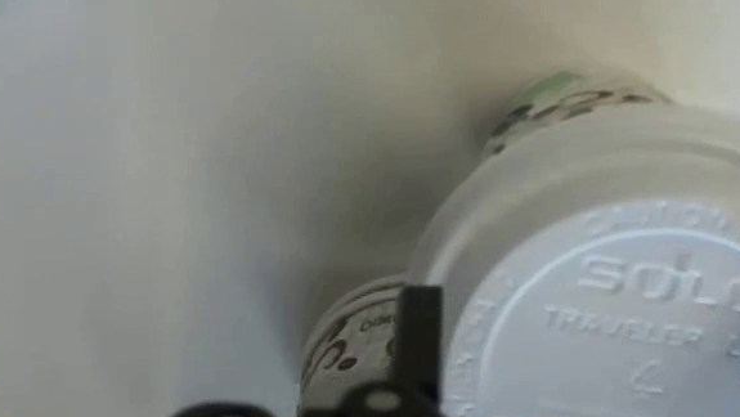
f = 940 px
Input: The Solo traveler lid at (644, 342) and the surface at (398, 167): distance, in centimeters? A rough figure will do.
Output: approx 14 centimeters
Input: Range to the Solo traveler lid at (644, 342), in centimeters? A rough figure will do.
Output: 17 centimeters, roughly.
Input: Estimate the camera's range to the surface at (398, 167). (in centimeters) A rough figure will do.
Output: I'd estimate 30 centimeters.
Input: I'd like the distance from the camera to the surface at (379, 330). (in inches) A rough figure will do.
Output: 11 inches or so.
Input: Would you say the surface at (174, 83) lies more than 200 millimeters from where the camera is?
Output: Yes.
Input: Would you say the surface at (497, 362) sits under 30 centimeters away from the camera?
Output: Yes.
